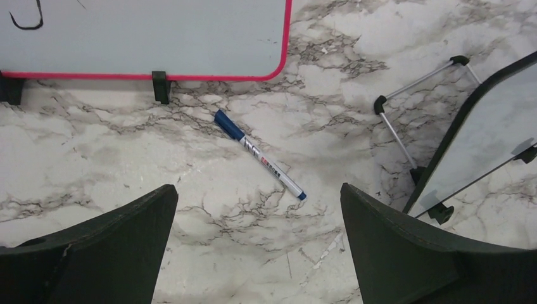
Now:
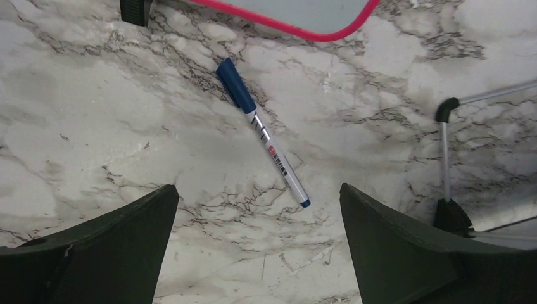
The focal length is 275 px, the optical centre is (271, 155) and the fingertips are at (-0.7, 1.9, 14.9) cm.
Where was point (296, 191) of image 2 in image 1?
[292, 187]
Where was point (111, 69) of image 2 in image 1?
[151, 136]
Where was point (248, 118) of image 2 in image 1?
[242, 144]
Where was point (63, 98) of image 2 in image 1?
[124, 160]
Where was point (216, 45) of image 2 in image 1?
[211, 106]
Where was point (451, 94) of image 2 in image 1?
[378, 94]
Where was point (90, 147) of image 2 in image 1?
[143, 189]
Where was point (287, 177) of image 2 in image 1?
[281, 177]
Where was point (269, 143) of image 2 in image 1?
[260, 156]
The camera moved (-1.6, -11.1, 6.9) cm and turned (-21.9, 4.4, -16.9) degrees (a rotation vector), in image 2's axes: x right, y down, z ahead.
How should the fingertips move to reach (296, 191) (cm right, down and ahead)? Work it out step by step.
Match in image 1: (292, 187)
Lens distortion: small
Without the rotation = (292, 187) rotated by (21.9, -4.4, 16.9) degrees = (277, 83)
Parallax in y = 83 - 191 = -108 px
Pixels from centre = 83 - 155 = -72 px
Depth = (focal length · move down - pixels from centre · move ahead) / parallax = (275 · (-11.1) - (-72) · 6.9) / (-108) = (-3052.5 - (-496.8)) / (-108) = -2555.7 / (-108) = 23.7 cm
Right of the camera = (x - centre x) · depth / focal length = (296 - 271) · 23.7 / 275 = 2.2 cm
Down from the camera = (y - centre y) · depth / focal length = (191 - 155) · 23.7 / 275 = 3.1 cm
Offset = (right, down, depth) - fingertips = (2.2, 3.1, 23.7) - (-0.7, 1.9, 14.9) = (2.9, 1.2, 8.8) cm
Between the fingers? no
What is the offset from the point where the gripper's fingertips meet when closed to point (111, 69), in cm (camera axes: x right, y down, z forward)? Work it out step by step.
Match in image 1: (151, 136)
Lens distortion: small
Without the rotation = (151, 136) rotated by (21.9, -4.4, 16.9) degrees = (136, -26)
Parallax in y = -26 - 69 = -95 px
Pixels from centre = -26 - 155 = -181 px
Depth = (focal length · move down - pixels from centre · move ahead) / parallax = (275 · (-11.1) - (-181) · 6.9) / (-95) = (-3052.5 - (-1248.9)) / (-95) = -1803.6 / (-95) = 19.0 cm
Right of the camera = (x - centre x) · depth / focal length = (111 - 271) · 19.0 / 275 = -11.1 cm
Down from the camera = (y - centre y) · depth / focal length = (69 - 155) · 19.0 / 275 = -5.9 cm
Offset = (right, down, depth) - fingertips = (-11.1, -5.9, 19.0) - (-0.7, 1.9, 14.9) = (-10.4, -7.8, 4.1) cm
Between the fingers? no
